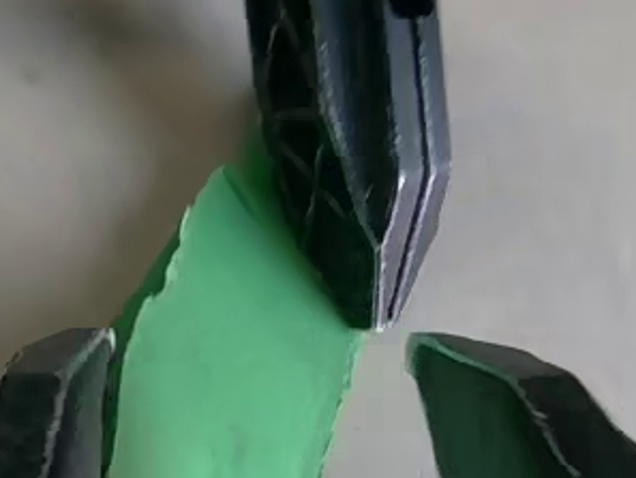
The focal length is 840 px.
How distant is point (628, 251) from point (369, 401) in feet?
0.303

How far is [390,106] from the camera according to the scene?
0.140 metres

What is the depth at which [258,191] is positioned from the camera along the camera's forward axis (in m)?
0.148

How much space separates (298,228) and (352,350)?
2.3 cm

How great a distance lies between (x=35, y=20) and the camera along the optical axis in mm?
135

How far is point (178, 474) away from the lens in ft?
0.370

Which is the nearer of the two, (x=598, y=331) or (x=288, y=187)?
(x=288, y=187)

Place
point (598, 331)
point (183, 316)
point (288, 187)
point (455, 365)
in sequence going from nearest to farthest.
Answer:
point (455, 365), point (183, 316), point (288, 187), point (598, 331)

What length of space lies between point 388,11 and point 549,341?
0.079 meters

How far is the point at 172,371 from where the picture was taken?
0.390ft

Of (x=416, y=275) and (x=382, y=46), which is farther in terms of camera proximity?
(x=416, y=275)

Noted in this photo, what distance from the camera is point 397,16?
0.139 meters

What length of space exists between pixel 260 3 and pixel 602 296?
0.344ft

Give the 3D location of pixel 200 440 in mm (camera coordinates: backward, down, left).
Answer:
(-118, 29, 17)

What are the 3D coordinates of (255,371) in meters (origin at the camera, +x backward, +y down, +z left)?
(-0.130, 0.021, 0.010)

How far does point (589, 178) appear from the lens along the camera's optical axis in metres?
0.211

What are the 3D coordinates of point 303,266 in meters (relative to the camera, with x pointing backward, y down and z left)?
(-0.148, 0.005, 0.003)

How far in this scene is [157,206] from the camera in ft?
0.441

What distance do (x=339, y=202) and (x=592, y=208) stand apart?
88 mm

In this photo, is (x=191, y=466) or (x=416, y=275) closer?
(x=191, y=466)

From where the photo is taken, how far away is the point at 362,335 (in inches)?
5.96

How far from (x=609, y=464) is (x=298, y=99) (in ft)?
0.276

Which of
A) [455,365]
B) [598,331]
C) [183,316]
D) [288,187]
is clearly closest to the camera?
[455,365]
